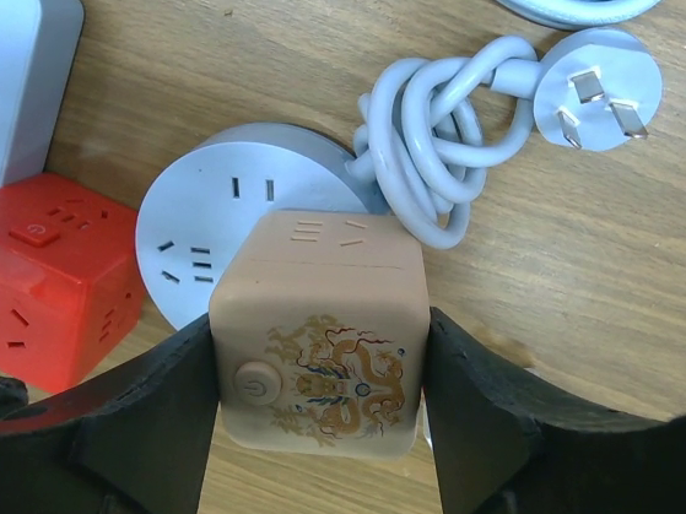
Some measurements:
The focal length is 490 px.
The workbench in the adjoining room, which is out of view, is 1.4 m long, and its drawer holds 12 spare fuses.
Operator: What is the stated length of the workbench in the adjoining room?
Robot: The workbench is stated to be 1.4 m long.
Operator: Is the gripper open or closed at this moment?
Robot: Closed around an object.
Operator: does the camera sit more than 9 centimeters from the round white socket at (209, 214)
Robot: yes
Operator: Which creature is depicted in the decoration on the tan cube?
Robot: A dragon.
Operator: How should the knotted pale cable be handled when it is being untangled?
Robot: Loosen it gently, without yanking.
